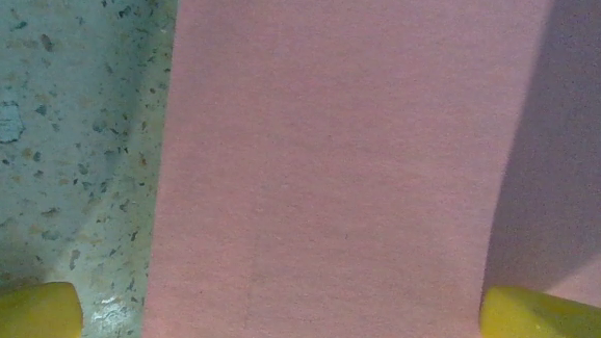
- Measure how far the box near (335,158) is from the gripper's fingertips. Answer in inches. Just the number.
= 1.4
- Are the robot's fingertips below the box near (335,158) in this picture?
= yes
